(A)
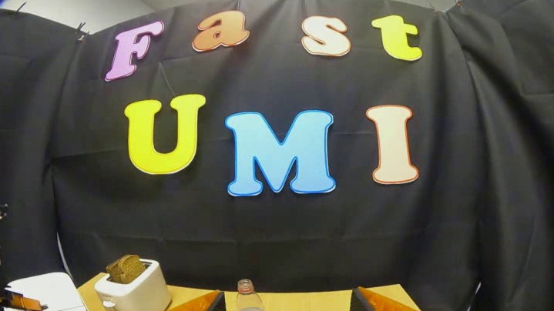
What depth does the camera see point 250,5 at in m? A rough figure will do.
0.88
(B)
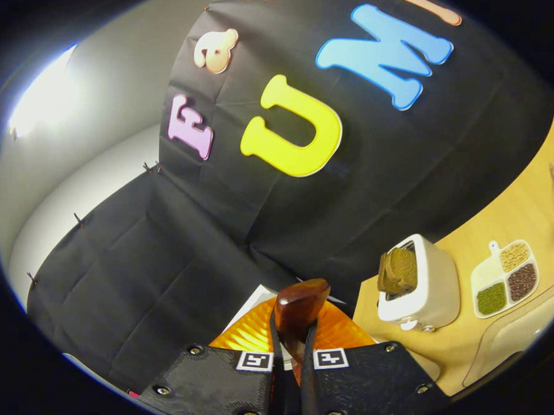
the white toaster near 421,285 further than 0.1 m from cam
Yep
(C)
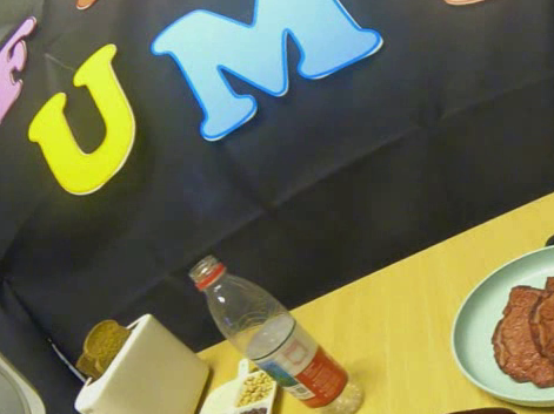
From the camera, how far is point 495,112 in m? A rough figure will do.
0.50
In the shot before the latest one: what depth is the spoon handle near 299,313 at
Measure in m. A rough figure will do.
0.09
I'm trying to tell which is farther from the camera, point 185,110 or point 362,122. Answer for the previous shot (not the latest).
point 185,110
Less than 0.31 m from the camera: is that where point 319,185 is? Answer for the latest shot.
Nope
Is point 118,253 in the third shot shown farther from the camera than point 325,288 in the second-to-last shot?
Yep
